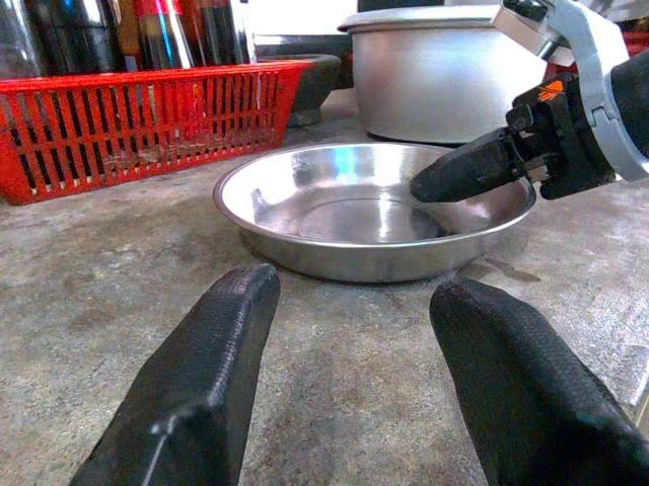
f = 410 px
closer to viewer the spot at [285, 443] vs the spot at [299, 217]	The spot at [285, 443]
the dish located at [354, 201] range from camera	28.3 centimeters
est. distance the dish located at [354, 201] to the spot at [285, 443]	18.9 centimeters
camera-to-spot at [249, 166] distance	26.4 centimeters
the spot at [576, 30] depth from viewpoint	18.7 centimeters
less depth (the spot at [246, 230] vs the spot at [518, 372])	The spot at [518, 372]
